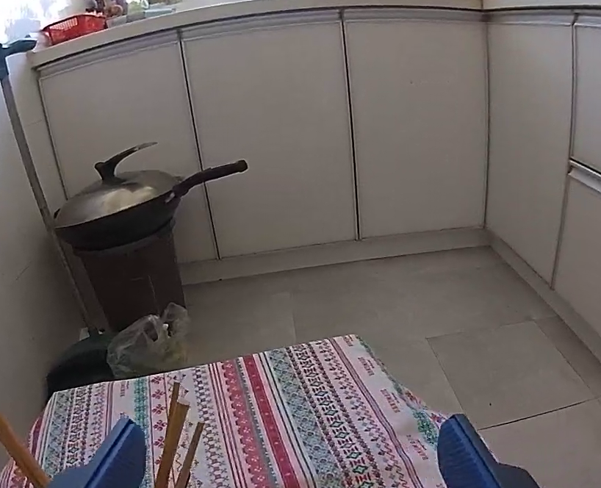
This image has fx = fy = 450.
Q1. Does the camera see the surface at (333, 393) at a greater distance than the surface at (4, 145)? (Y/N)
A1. N

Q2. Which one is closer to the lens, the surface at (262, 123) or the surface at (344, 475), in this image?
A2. the surface at (344, 475)

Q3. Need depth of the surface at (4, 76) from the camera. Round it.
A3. 67 centimeters

